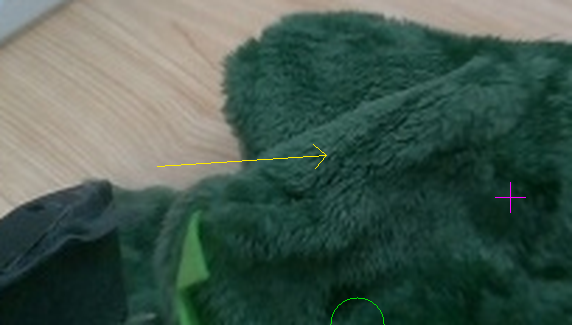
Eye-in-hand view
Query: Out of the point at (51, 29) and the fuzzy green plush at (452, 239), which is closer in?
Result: the fuzzy green plush at (452, 239)
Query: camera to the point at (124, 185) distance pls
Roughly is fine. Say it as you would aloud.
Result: twenty-two centimetres
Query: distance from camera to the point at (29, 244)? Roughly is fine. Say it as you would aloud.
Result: seven centimetres
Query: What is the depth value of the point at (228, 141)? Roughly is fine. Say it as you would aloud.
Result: twenty-three centimetres
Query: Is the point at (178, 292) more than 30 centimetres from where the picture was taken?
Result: no
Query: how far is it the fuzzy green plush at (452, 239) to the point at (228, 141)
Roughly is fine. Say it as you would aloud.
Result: eleven centimetres
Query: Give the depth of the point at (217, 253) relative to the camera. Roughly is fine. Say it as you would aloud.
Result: twelve centimetres
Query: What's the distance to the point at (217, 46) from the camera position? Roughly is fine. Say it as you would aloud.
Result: twenty-six centimetres
